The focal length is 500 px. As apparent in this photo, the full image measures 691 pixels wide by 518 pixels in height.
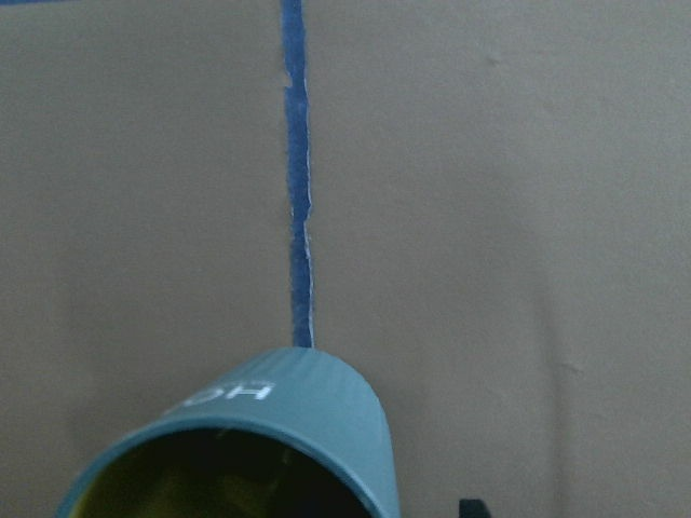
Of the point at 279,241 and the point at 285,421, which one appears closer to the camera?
the point at 285,421

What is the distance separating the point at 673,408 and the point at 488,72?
15.1 centimetres

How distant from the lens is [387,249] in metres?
0.20

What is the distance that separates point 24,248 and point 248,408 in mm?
138

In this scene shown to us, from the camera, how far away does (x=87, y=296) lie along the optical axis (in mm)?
208

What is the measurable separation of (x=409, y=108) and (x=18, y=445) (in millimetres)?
215

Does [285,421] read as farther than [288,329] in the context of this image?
No

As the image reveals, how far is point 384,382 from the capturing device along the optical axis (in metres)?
0.20

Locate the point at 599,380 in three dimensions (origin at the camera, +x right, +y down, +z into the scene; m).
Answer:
(0.100, 0.049, 0.197)

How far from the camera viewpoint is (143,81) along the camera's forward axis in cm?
20.6

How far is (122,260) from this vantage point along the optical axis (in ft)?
0.68

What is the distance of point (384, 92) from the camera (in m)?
0.20

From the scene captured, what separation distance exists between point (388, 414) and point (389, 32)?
0.15m

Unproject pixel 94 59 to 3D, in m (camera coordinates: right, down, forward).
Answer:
(-0.105, -0.082, 0.207)

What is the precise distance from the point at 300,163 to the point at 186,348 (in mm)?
89

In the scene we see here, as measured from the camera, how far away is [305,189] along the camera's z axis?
20.3 cm

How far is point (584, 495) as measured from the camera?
198mm

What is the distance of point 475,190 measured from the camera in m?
0.20

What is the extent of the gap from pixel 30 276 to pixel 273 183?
11.0 cm

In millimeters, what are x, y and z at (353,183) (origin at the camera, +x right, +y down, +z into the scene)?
(3, -30, 202)
